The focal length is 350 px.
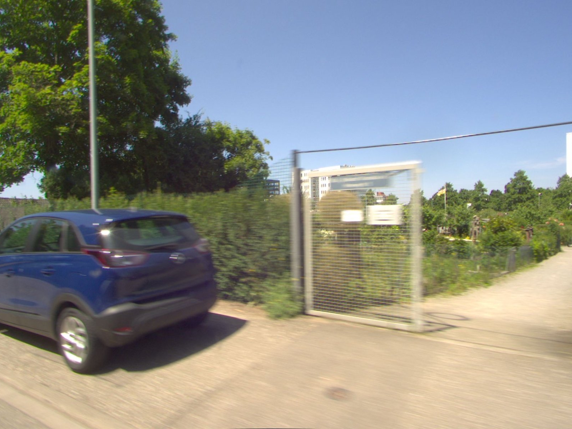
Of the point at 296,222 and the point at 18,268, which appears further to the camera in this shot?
the point at 296,222

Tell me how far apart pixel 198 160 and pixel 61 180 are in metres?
6.94

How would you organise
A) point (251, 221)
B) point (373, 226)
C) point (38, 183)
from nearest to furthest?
point (251, 221)
point (38, 183)
point (373, 226)

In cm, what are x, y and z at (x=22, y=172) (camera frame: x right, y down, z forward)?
(-1193, -181, 1543)

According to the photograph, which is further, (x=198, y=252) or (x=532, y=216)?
(x=532, y=216)

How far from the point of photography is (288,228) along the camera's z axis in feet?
17.8

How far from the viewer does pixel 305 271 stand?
17.3ft

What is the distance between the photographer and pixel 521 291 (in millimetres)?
11123

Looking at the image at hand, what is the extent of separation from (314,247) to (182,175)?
46.1ft

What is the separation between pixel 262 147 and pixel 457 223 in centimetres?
2328

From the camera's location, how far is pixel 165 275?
11.7 feet

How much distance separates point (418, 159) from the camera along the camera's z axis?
13.8 ft

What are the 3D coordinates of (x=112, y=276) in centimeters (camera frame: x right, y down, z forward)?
(-161, 55, 317)

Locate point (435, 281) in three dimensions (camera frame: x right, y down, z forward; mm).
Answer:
(3850, 1665, 9204)

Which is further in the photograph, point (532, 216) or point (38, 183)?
point (532, 216)

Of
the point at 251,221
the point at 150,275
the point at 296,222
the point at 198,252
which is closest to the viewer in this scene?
the point at 150,275

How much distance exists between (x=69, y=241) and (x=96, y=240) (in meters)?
0.49

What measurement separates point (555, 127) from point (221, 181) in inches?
670

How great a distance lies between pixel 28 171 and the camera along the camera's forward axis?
47.1ft

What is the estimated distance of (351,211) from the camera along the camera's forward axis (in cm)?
628

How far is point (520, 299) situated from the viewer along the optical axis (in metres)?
9.68

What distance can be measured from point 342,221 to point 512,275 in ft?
43.4

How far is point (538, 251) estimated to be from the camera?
22.5 metres
